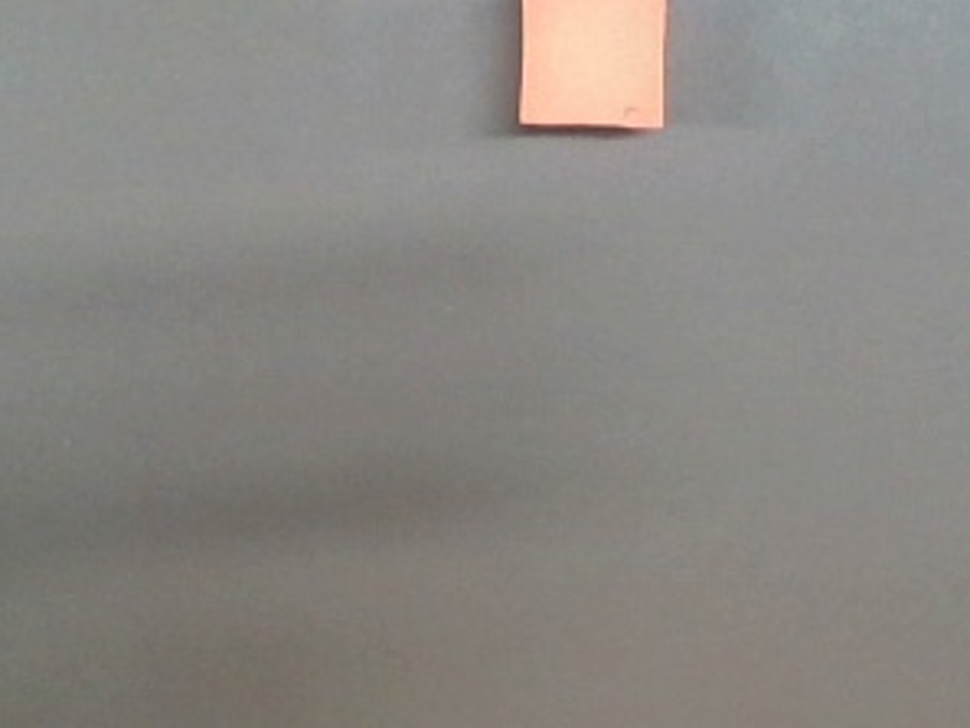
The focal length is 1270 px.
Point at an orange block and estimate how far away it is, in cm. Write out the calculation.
Position in the image: (589, 27)
Opposite edges: (525, 51), (662, 55)
Apparent span = sqrt((662 - 525)**2 + (55 - 51)**2) = 137 px
Real span ~ 5.9 cm
Distance from the camera = focal length * real span / apparent span = 1270 * 5.9 / 137 = 54.7 cm
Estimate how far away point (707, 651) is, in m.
0.676
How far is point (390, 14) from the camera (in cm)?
57.8
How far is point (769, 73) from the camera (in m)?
0.585
